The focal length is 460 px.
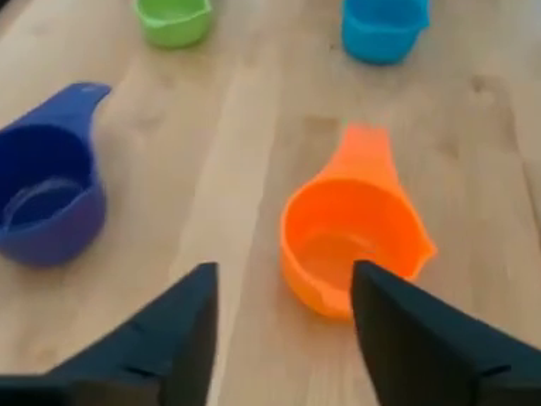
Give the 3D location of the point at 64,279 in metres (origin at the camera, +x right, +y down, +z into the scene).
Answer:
(-0.129, 0.048, 0.278)

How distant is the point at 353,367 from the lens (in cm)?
25.8

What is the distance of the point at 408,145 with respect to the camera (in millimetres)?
359

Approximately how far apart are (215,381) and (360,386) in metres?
0.08

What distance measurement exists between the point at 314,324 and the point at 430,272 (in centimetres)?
8.4

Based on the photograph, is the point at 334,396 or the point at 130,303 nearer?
the point at 334,396

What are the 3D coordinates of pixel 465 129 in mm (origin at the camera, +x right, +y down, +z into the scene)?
(154, -58, 372)

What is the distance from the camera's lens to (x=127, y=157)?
338 mm

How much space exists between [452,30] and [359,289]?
42.6 cm

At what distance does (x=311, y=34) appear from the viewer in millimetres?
436

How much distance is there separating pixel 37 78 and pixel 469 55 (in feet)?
1.27

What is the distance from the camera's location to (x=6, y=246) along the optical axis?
0.779 feet

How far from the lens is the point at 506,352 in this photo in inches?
2.52

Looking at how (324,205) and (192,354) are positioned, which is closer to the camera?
(192,354)

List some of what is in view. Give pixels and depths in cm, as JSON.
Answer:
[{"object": "round orange plastic measuring cup", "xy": [349, 246], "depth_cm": 30.0}]

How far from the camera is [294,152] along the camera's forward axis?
0.35m

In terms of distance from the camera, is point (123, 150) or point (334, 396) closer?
point (334, 396)

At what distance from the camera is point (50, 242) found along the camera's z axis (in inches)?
9.73
